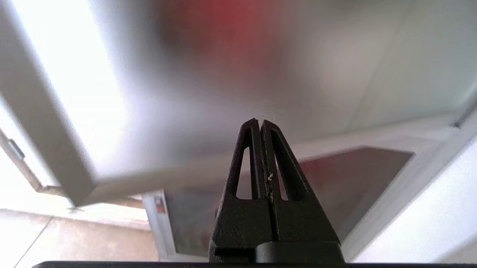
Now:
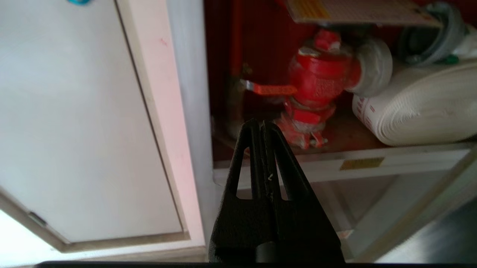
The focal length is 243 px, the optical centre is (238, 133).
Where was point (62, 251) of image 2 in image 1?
[37, 191]
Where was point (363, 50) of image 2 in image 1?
out of view
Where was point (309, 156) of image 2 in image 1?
[231, 92]
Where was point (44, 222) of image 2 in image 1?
[23, 155]
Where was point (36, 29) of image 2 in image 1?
out of view
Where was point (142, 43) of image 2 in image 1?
out of view
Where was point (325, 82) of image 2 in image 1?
out of view
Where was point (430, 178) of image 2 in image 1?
[393, 164]
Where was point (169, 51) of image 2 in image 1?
out of view
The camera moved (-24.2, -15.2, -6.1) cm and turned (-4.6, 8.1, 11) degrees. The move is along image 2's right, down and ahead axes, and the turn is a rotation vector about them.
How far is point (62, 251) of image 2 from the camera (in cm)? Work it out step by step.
Same point in image 1: (37, 191)
Lens distortion: small
With the camera's turn undone = (37, 191) rotated by (4.6, -8.1, -11) degrees = (-7, 222)
Parallax in x = -7 - 62 = -69 px
Pixels from centre = -7 - 238 = -245 px
Depth = (focal length * move right - pixels from centre * move ahead) / parallax = (243 * (-24.2) - (-245) * (-6.1)) / (-69) = (-5880.6 - 1494.5) / (-69) = -7375.1 / (-69) = 106.9 cm
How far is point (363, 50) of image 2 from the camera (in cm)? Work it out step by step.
Same point in image 1: out of view, so can't triangulate
Estimated depth: about 42.0 cm
